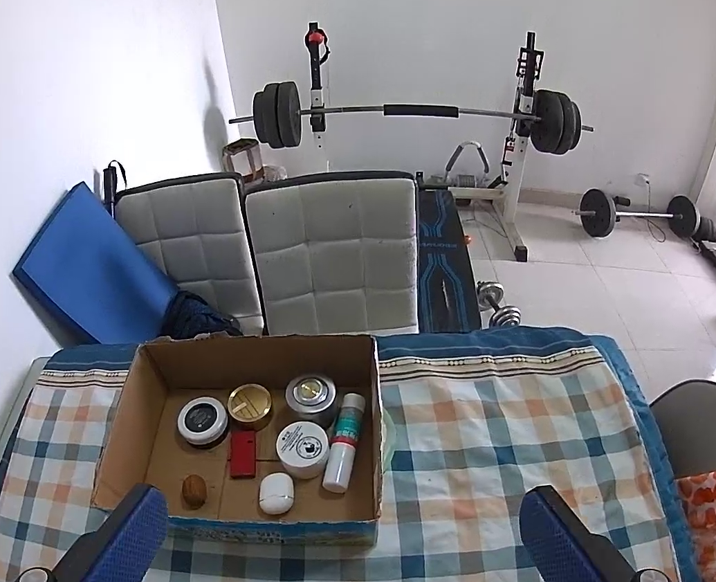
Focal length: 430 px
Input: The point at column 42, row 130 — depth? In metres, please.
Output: 0.718 metres
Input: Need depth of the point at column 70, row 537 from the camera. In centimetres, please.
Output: 41.3 centimetres
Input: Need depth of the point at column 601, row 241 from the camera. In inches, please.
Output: 86.6 inches
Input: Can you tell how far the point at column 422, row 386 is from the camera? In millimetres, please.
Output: 597 millimetres
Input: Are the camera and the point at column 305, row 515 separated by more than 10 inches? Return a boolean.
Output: true
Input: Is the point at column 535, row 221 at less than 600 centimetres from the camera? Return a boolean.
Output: true
